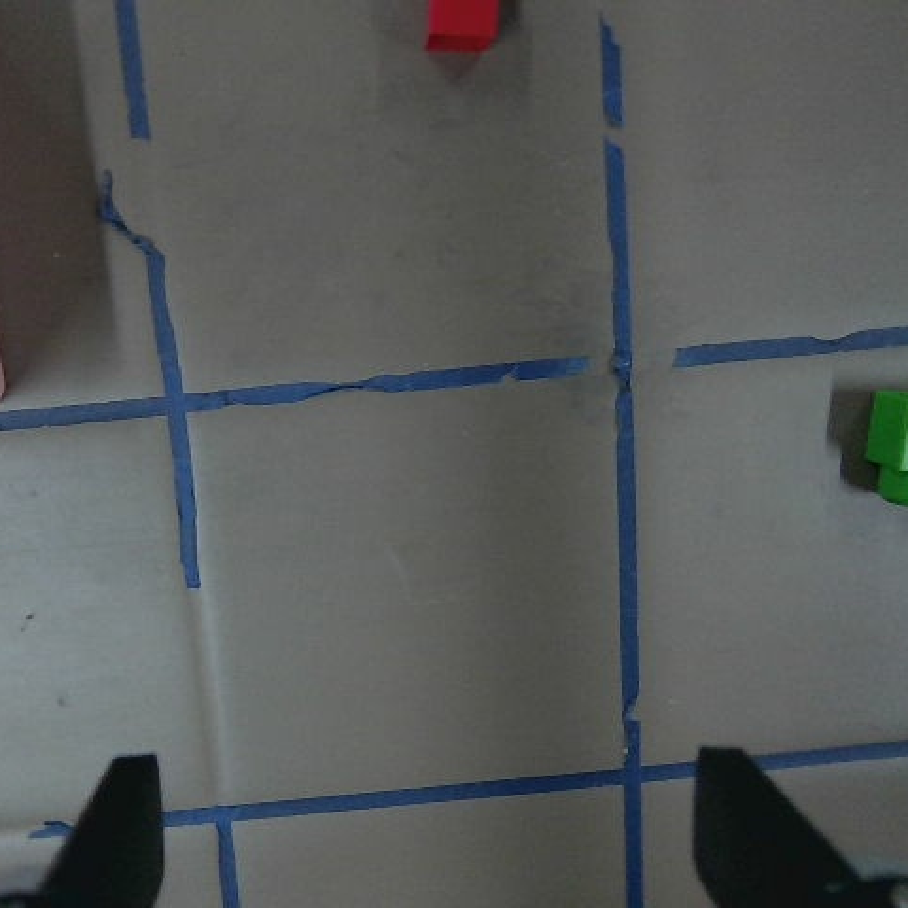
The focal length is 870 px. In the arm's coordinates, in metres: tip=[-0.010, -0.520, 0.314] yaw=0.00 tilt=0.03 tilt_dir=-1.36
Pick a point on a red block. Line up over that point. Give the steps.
Red block: at (456, 33)
Going straight down, the gripper lands at: (378, 491)
Offset right in the image ≈ 0.038 m
Offset up in the image ≈ 0.223 m
Image right, in the arm's axes = (cos(yaw), sin(yaw)) = (cos(0.00), sin(0.00)) = (1.000, 0.000)
Image up, in the arm's axes = (-sin(yaw), cos(yaw)) = (0.000, 1.000)
Move = offset right × image right + offset up × image up = 0.038 × (1.000, 0.000) + 0.223 × (0.000, 1.000) = (0.038, 0.223) m
Target = tip + move = (-0.010, -0.520) + (0.038, 0.223) = (0.028, -0.297) m
Distance to move = √(0.038² + 0.223²) = 0.226 m
Lined up before moving (within 0.02 m)? 0.226 ≥ 0.02, so no
